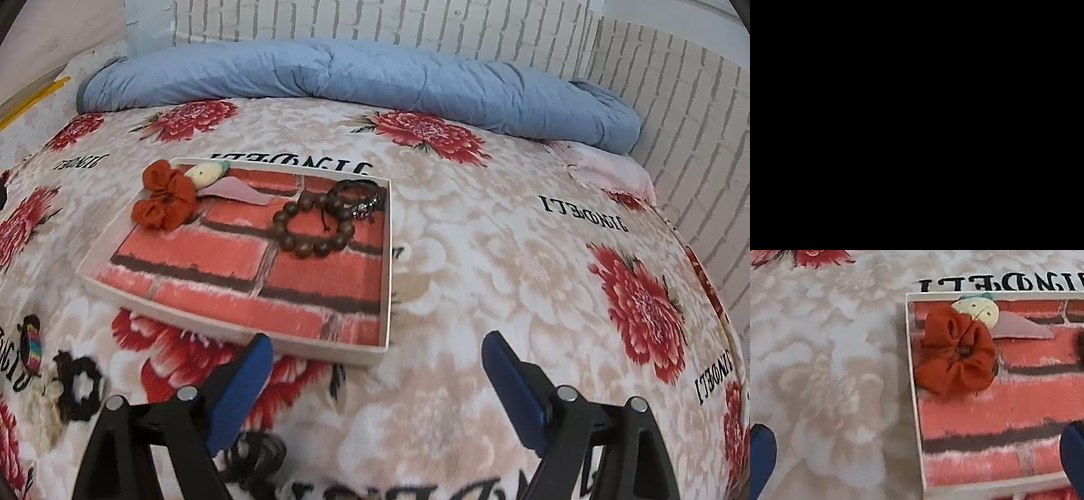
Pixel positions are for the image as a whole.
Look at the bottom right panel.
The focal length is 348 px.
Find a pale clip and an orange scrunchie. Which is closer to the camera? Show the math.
Pale clip: at (975, 307), depth ≈ 37.3 cm
Orange scrunchie: at (955, 357), depth ≈ 33.0 cm
Depths: 33.0 < 37.3
Answer: orange scrunchie
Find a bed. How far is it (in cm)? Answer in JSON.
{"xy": [803, 321], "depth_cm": 41.5}
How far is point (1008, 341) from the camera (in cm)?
39.4
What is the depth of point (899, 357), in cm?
37.6
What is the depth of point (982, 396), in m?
0.34
